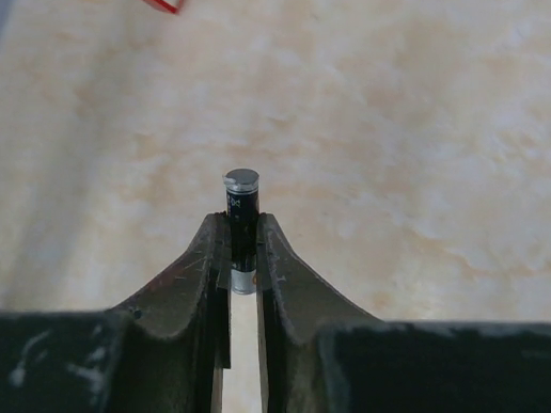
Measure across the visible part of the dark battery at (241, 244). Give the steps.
Real size ~ 3.7 cm
Endpoints: (241, 169), (241, 294)
Size in the image = 294 - 169 = 125 px
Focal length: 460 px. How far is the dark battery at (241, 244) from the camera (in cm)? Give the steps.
Depth = focal length * real size / size in the image = 460 * 3.7 / 125 = 13.6 cm
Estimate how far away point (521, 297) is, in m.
0.278
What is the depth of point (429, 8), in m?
0.337
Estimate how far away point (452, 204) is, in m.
0.306
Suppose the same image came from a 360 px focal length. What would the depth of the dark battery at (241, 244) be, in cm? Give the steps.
Depth = focal length * real size / size in the image = 360 * 3.7 / 125 = 10.7 cm
